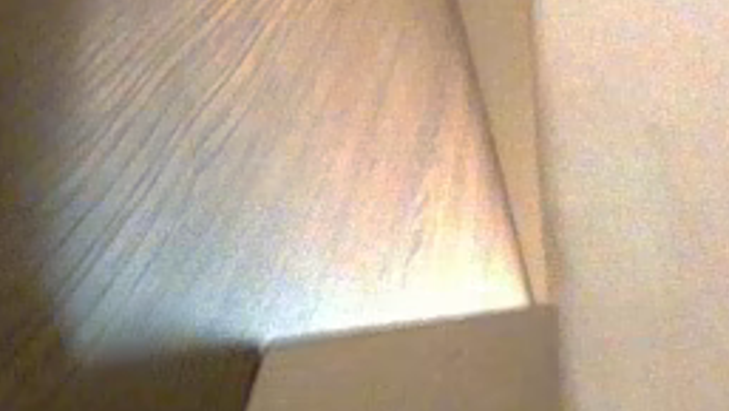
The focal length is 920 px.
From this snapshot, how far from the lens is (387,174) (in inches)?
18.93

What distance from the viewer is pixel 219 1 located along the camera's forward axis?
311 millimetres

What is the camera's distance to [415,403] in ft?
0.832

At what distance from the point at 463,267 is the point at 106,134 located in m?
0.440

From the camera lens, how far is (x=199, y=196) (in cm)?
26.9

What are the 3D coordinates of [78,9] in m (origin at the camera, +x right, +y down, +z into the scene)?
(-0.071, -0.048, 0.221)

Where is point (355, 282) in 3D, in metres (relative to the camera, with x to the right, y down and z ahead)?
(-0.005, 0.033, 0.399)

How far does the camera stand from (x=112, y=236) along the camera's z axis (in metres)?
0.219

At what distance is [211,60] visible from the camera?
294 millimetres

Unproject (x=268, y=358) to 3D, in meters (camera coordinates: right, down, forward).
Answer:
(-0.031, 0.048, 0.290)

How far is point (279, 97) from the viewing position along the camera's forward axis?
0.350 m

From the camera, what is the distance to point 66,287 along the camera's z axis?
19.7 cm

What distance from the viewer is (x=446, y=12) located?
2.527 ft

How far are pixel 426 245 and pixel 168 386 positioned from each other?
31.9 centimetres

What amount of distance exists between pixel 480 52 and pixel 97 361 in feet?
2.463

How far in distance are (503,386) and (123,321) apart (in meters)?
0.103
